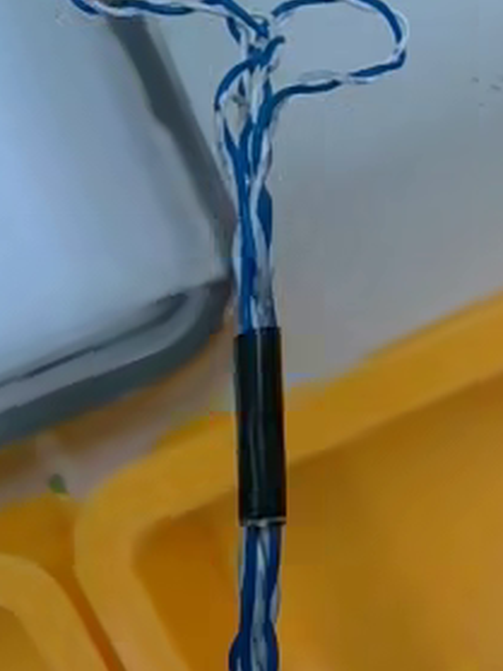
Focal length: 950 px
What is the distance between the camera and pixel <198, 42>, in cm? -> ~28.9 cm
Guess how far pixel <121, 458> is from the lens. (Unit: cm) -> ~31.5 cm
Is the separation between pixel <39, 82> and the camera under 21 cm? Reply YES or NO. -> NO
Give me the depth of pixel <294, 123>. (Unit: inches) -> ~11.5 in
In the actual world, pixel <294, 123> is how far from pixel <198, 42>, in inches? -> ~1.5 in
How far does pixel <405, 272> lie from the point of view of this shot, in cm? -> ~29.8 cm
